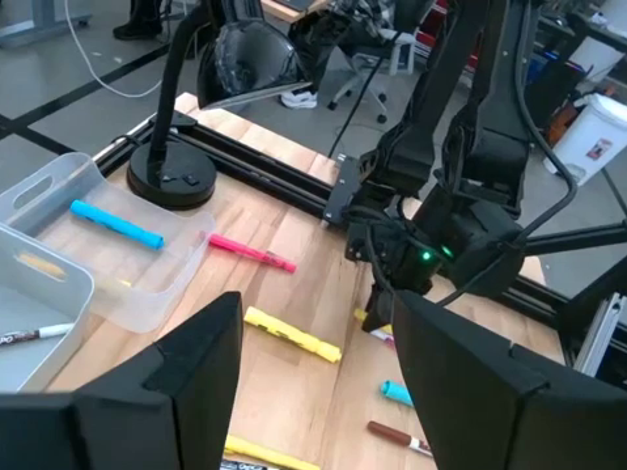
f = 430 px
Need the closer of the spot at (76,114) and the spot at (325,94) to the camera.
the spot at (76,114)
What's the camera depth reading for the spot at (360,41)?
2.96 m
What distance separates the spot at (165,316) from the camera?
0.46 m
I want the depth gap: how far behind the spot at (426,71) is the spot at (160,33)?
2.33 m
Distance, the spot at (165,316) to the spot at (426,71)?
0.45 m
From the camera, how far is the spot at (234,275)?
0.54 m
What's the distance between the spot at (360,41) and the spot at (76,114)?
1.92 m
